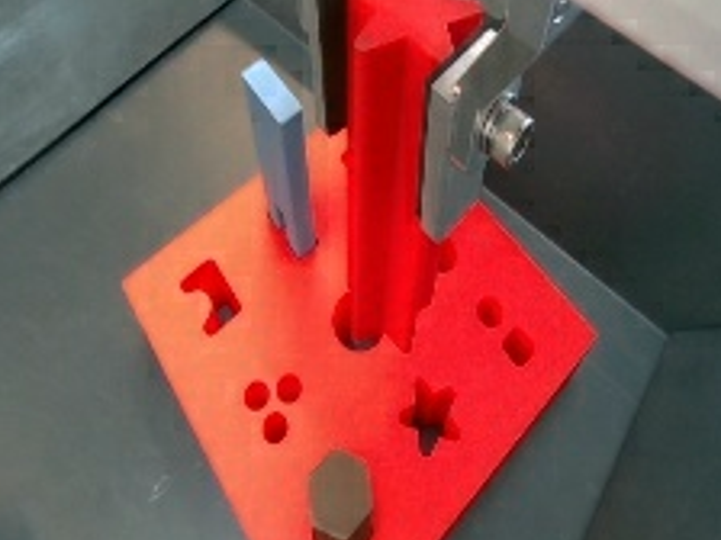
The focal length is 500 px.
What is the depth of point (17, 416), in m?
0.353
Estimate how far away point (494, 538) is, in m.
0.326
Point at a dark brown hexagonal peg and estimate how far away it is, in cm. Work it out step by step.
Position in the image: (342, 483)
Opposite edges: (313, 507), (371, 507)
Size in pixels = 371 − 313 = 58 px
Physical size ≈ 2.7 cm
Distance from the camera = focal length × physical size ÷ size in pixels = 500 × 2.7 ÷ 58 = 23.3 cm
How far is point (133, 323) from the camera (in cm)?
38.6
